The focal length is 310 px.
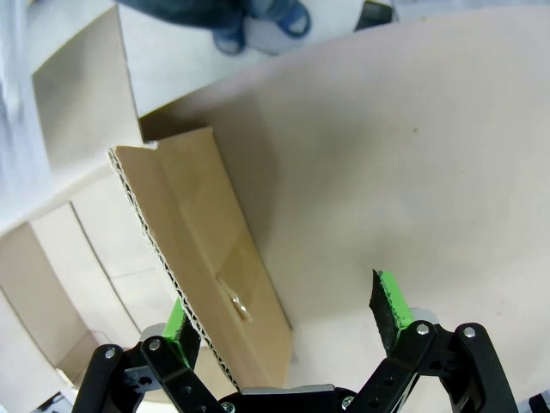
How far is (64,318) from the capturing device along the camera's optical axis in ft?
1.30

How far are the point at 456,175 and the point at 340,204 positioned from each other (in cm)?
11.6

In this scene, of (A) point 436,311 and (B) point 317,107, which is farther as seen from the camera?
(A) point 436,311

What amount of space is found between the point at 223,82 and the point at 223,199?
0.11 metres

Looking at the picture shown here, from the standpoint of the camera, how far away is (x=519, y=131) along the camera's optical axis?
0.748 feet

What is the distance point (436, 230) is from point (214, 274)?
0.702 feet

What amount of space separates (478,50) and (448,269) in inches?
8.72

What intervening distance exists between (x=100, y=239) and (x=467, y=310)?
0.46 m

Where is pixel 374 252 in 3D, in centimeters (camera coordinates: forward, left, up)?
(30.2, -9.9, -3.8)

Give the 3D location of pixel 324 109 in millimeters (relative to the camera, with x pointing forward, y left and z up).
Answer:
(261, -43, 92)

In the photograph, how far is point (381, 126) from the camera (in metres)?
0.26

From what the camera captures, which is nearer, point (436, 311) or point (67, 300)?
point (436, 311)

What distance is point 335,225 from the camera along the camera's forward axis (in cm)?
29.9

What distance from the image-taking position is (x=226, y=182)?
0.952ft

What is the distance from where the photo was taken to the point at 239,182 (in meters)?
0.30

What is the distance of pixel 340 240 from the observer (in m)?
0.30

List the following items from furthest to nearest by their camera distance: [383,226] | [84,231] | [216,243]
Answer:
1. [84,231]
2. [383,226]
3. [216,243]

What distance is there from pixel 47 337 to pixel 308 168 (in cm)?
44.3

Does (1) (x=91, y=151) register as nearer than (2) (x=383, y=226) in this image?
Yes

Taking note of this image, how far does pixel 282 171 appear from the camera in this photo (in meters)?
0.29

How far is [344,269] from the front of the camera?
315 mm

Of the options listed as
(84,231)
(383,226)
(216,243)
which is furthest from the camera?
(84,231)

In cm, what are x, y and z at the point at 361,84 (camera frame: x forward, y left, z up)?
(24.7, -7.4, 11.2)
